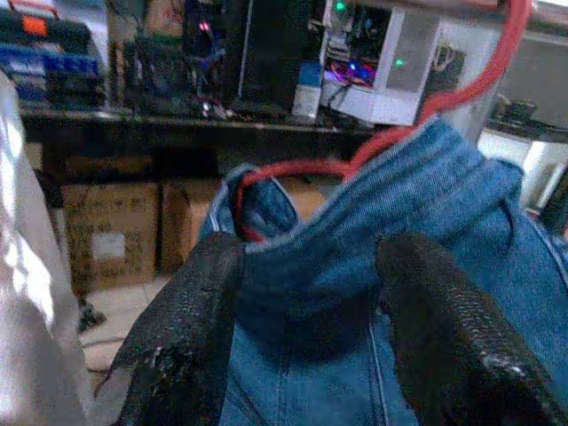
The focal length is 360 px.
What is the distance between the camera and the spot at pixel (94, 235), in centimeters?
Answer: About 109.9 cm.
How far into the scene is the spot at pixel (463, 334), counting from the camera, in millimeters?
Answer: About 61 mm.
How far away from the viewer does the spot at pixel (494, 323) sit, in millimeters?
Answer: About 62 mm.
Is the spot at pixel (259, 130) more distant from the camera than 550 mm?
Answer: Yep.
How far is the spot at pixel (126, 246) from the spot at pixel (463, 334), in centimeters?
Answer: About 123.8 cm.
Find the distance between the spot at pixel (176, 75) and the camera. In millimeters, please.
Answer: About 979 mm.
